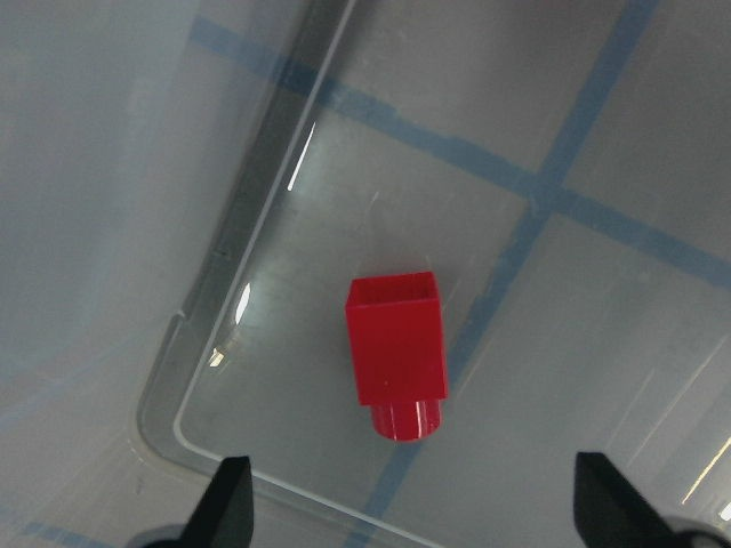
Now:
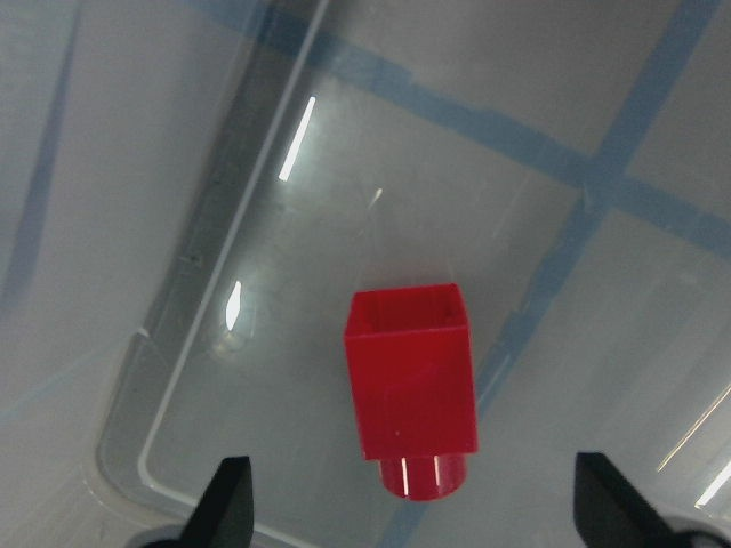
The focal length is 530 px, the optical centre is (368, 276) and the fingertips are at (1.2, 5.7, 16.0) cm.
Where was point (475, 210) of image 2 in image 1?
[446, 214]
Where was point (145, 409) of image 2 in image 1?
[181, 378]
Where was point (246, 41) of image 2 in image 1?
[269, 85]
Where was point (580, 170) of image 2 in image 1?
[528, 184]
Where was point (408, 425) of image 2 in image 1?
[395, 376]
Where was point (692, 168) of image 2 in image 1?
[611, 182]
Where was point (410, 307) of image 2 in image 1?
[396, 289]
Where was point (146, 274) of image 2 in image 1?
[187, 265]
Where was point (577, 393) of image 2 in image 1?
[530, 362]
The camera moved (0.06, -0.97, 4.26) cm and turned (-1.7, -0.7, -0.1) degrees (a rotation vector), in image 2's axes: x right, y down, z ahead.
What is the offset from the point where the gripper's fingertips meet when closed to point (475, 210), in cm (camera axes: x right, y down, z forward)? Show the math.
Same point in image 1: (446, 214)
Lens distortion: small
Without the rotation = (446, 214) rotated by (1.7, 0.7, 0.1) degrees = (453, 198)
Parallax in x = 453 - 475 = -22 px
Pixels from centre = 453 - 368 = 85 px
Depth = (focal length · move right - pixels from centre · move ahead) / parallax = (530 · 0.06 - 85 · 4.26) / (-22) = (31.8 - 362.1) / (-22) = -330.3 / (-22) = 15.0 cm
Right of the camera = (x - centre x) · depth / focal length = (475 - 368) · 15.0 / 530 = 3.0 cm
Down from the camera = (y - centre y) · depth / focal length = (210 - 276) · 15.0 / 530 = -1.9 cm
Offset = (right, down, depth) - fingertips = (3.0, -1.9, 15.0) - (1.2, 5.7, 16.0) = (1.8, -7.6, -1.0) cm
Would closing now pinch that exact spot? no
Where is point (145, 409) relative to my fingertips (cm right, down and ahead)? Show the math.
Same point in image 1: (181, 378)
Lens distortion: small
Without the rotation = (181, 378) rotated by (1.7, 0.7, 0.1) degrees = (189, 361)
Parallax in y = 361 - 409 = -48 px
Pixels from centre = 361 - 276 = 85 px
Depth = (focal length · move down - pixels from centre · move ahead) / parallax = (530 · (-0.97) - 85 · 4.26) / (-48) = (-514.1 - 362.1) / (-48) = -876.2 / (-48) = 18.3 cm
Right of the camera = (x - centre x) · depth / focal length = (145 - 368) · 18.3 / 530 = -7.7 cm
Down from the camera = (y - centre y) · depth / focal length = (409 - 276) · 18.3 / 530 = 4.6 cm
Offset = (right, down, depth) - fingertips = (-7.7, 4.6, 18.3) - (1.2, 5.7, 16.0) = (-8.9, -1.1, 2.3) cm
Would closing now pinch that exact spot? no
